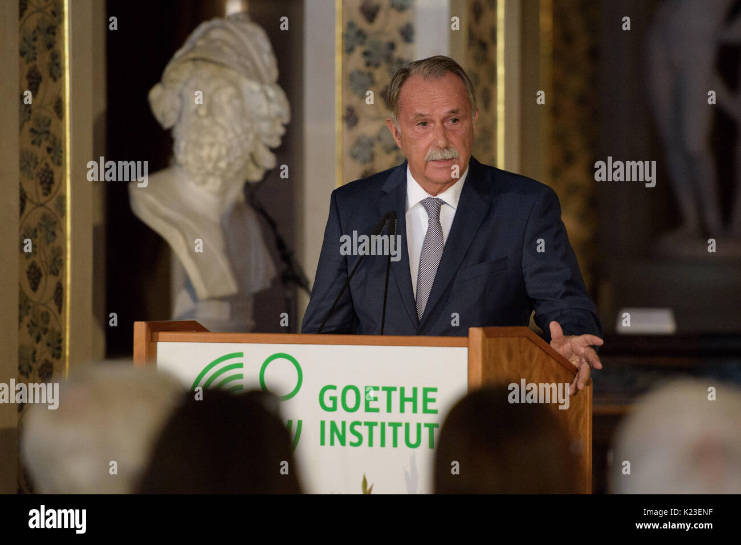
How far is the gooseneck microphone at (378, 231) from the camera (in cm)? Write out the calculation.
Edges: (391, 211), (320, 333)
Actual size parallel to the image plane ≈ 25.7 cm
Apparent size = sqrt((391 - 320)^2 + (333 - 211)^2) = 141 px
Focal length ≈ 3800 px
Depth = focal length * actual size / apparent size = 3800 * 25.7 / 141 = 692.6 cm
